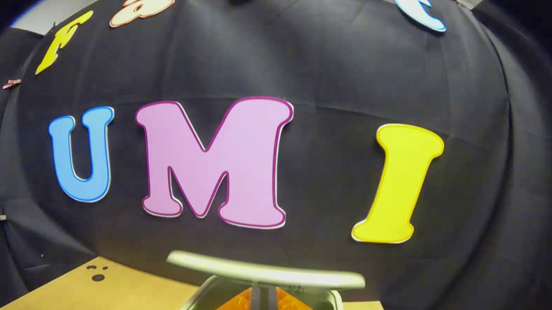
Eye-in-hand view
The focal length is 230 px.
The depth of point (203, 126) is 44.6 centimetres.
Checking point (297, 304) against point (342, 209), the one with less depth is point (297, 304).
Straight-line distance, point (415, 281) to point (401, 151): 43.5 centimetres.
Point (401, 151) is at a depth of 40.2 centimetres.
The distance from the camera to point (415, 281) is 44.9 centimetres.
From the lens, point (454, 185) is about 39.4 centimetres away.
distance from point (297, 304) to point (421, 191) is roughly 43.8 centimetres
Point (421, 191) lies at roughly 41.0 centimetres from the camera.
